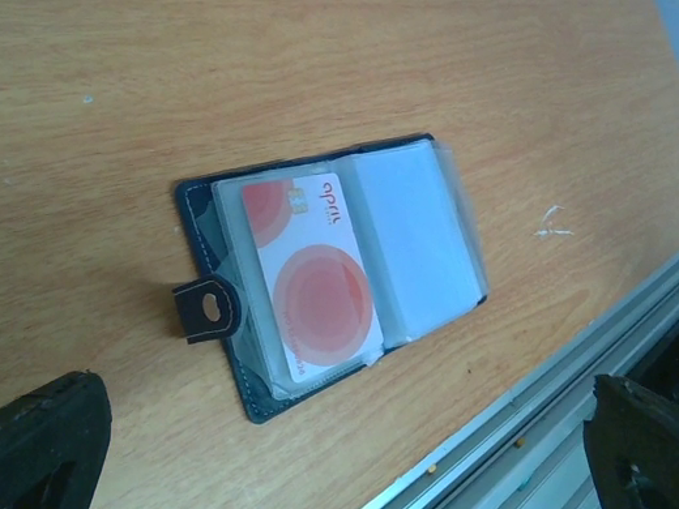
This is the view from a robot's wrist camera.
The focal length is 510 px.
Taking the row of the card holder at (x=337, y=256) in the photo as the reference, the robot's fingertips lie below it.
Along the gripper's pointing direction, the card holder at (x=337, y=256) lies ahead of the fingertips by 5 inches.
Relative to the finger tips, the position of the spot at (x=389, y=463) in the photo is lower.
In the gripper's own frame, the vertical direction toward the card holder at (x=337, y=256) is down.
